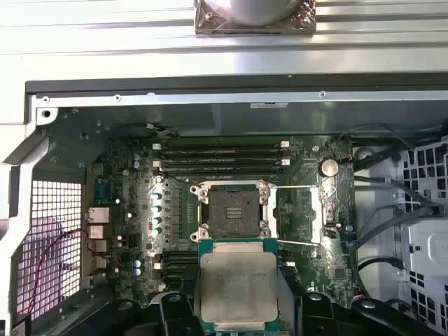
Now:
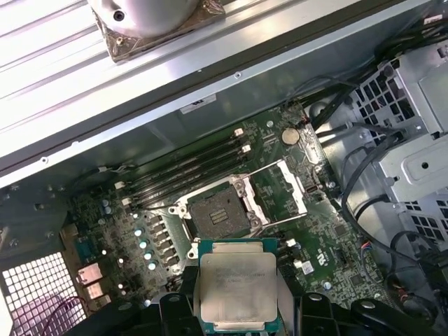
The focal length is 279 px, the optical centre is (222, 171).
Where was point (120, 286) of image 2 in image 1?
[119, 238]
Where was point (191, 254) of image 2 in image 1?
[194, 236]
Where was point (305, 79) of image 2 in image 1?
[369, 122]
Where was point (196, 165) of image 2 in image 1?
[232, 158]
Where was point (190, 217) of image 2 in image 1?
[207, 202]
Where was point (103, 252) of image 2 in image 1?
[117, 201]
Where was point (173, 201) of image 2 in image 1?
[197, 182]
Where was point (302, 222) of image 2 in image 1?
[307, 251]
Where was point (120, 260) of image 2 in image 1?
[129, 215]
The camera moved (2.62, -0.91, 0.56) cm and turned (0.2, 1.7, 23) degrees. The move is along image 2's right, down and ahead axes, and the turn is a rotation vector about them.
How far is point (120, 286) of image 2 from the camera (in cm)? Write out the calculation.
Match in image 1: (119, 238)
Lens distortion: small
With the camera's turn undone = (119, 238) rotated by (-0.2, -1.7, -23) degrees = (145, 277)
Parallax in x = 145 - 120 = 25 px
Pixels from centre = 145 - 222 = -77 px
Depth = (focal length * move right - pixels from centre * move ahead) / parallax = (279 * 2.62 - (-77) * 0.56) / 25 = (730.98 - (-43.12)) / 25 = 774.1 / 25 = 31.0 cm
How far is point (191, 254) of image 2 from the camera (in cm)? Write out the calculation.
Match in image 1: (194, 236)
Lens distortion: small
With the camera's turn undone = (194, 236) rotated by (-0.2, -1.7, -23) degrees = (214, 245)
Parallax in x = 214 - 191 = 23 px
Pixels from centre = 214 - 222 = -8 px
Depth = (focal length * move right - pixels from centre * move ahead) / parallax = (279 * 2.62 - (-8) * 0.56) / 23 = (730.98 - (-4.48)) / 23 = 735.46 / 23 = 32.0 cm
